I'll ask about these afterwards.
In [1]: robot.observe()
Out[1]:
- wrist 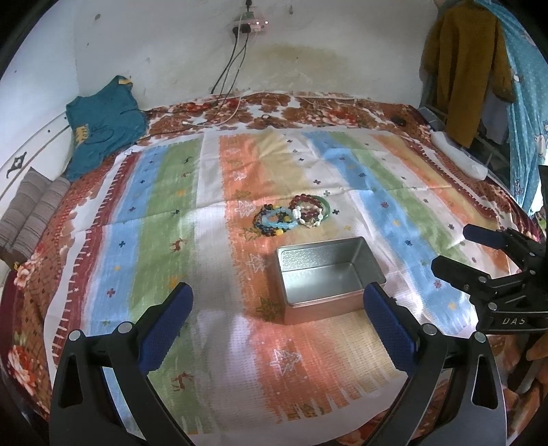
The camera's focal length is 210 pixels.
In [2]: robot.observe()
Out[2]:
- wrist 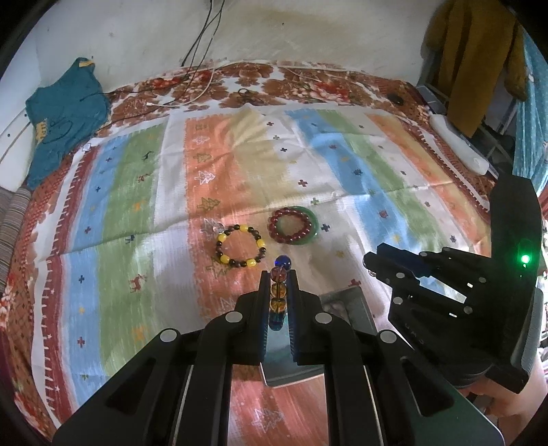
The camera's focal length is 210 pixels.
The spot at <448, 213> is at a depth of 44.0 centimeters.
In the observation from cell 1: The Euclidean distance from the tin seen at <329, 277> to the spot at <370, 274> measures 6.8 centimeters.
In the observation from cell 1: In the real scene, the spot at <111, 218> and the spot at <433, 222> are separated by 80.5 centimeters, point to point.
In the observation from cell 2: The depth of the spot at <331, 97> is 71.3 centimeters.
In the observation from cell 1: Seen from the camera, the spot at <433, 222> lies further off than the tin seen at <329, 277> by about 11.6 centimeters.
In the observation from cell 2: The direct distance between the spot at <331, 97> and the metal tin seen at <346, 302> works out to 77.2 centimeters.
